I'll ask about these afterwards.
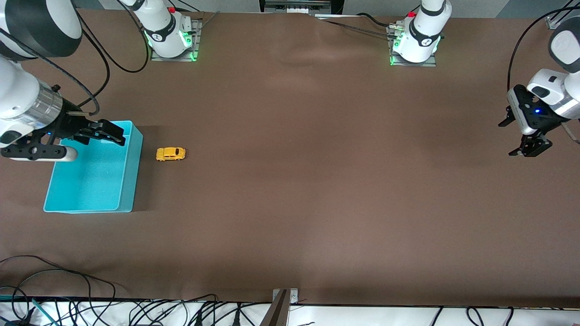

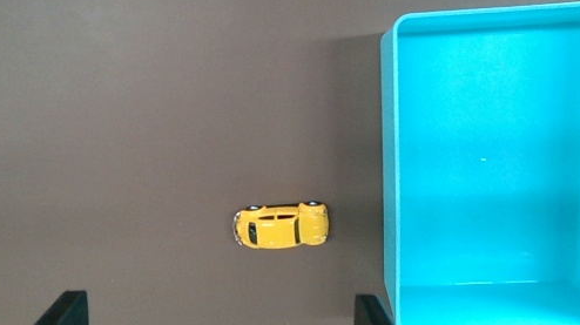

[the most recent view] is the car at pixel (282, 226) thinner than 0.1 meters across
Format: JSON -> {"value": true}
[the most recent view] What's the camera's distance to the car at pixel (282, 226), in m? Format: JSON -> {"value_m": 0.502}
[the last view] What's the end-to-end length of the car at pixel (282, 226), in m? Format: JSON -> {"value_m": 0.109}
